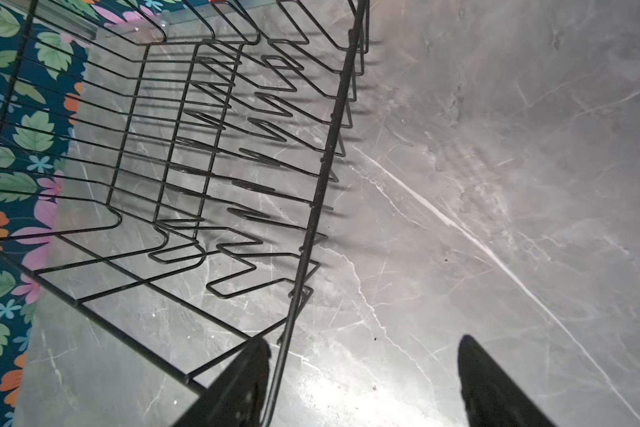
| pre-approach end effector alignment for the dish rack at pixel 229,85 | 0.165 m to the left, 0.053 m up. |
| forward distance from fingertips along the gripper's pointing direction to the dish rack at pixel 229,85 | 0.310 m. |
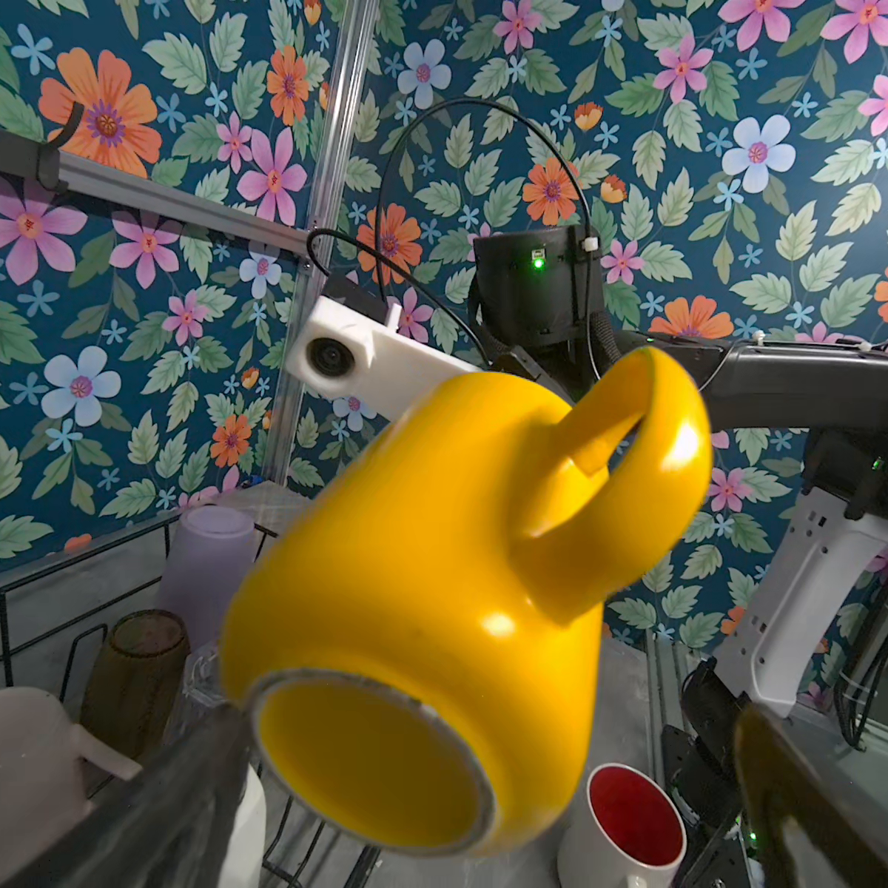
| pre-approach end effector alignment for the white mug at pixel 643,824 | 0.134 m to the right, 0.379 m down. |
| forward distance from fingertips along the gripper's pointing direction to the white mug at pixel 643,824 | 0.186 m. |
